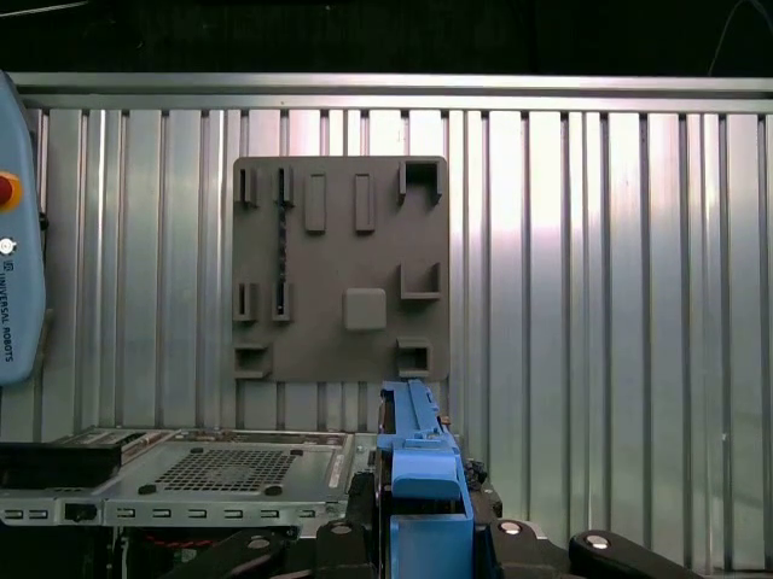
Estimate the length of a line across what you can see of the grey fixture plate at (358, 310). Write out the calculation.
True size ≈ 21.3 cm
Opposite edges: (341, 157), (341, 380)
Apparent size = 380 − 157 = 223 px
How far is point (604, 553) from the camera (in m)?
0.103
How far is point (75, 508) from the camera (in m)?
0.290
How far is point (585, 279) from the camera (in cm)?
46.8
